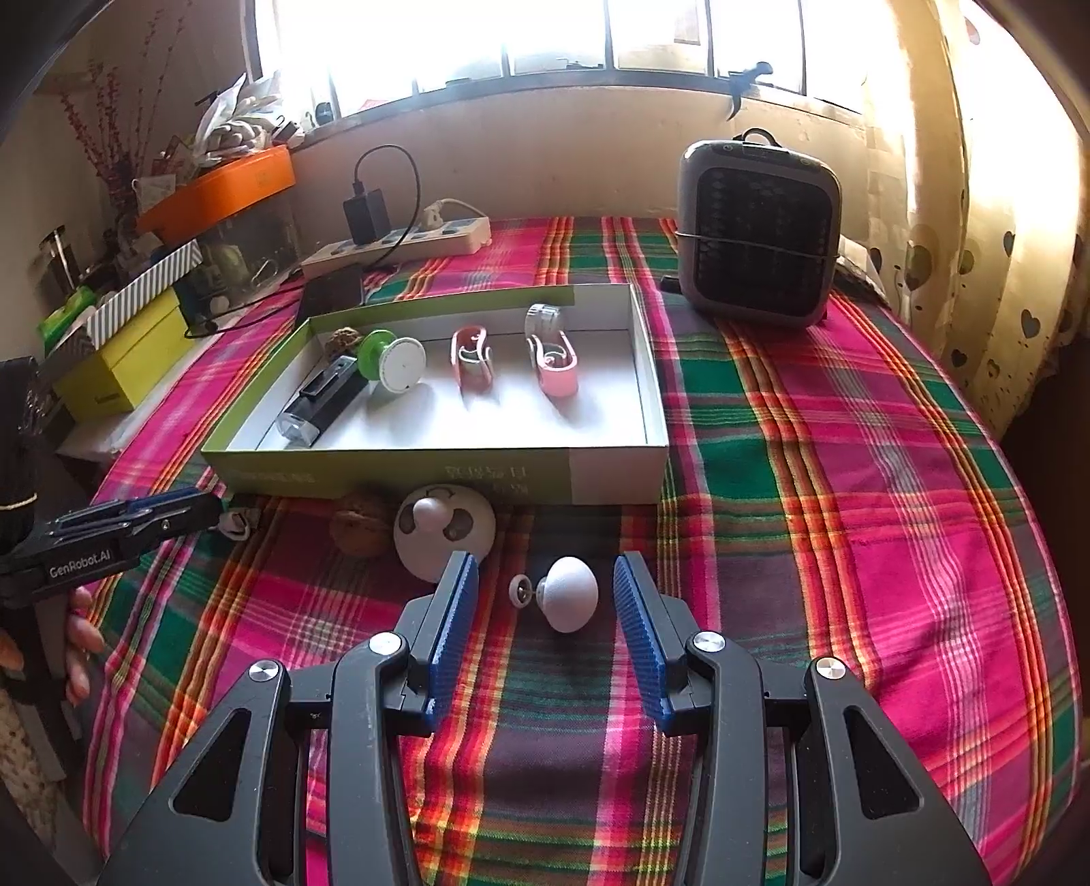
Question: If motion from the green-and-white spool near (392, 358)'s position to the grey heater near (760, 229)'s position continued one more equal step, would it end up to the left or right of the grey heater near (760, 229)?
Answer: right

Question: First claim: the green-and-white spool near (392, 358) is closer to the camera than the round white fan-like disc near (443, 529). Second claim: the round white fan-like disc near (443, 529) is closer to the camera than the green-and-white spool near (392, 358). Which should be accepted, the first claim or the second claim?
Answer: the second claim

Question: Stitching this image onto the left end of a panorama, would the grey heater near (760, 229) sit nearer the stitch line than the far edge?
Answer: yes

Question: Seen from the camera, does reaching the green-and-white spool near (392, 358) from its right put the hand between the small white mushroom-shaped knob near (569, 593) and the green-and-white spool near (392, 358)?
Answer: yes

